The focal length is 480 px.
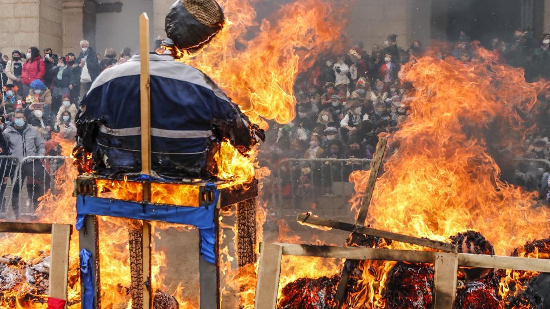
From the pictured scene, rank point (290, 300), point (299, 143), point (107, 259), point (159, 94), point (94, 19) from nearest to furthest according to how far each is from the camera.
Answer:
point (159, 94), point (290, 300), point (107, 259), point (299, 143), point (94, 19)

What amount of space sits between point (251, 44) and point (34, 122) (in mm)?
9152

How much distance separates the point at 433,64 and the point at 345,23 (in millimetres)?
7070

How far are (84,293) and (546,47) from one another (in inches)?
470

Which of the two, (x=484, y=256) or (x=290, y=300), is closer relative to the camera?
(x=484, y=256)

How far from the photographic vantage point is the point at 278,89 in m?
5.31

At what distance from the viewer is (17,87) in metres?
13.7

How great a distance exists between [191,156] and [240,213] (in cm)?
112

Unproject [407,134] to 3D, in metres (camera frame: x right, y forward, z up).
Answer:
(2.25, 8.19, 0.33)

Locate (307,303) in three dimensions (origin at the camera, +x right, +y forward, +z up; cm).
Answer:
(31, 462, -143)

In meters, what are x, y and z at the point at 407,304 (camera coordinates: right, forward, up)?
(1.19, 4.33, -1.35)

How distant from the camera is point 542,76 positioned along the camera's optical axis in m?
11.8

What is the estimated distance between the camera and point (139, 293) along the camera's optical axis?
4.45 metres

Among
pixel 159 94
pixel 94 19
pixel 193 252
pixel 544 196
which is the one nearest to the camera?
pixel 159 94

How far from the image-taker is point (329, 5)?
12.7 m

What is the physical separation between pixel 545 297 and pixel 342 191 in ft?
20.9

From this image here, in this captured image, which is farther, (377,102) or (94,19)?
(94,19)

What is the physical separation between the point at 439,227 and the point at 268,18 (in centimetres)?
820

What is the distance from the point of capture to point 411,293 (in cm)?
437

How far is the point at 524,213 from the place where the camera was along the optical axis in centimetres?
697

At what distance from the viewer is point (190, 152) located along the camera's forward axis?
4.05 m

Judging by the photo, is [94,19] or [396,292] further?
[94,19]

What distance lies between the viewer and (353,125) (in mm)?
11596
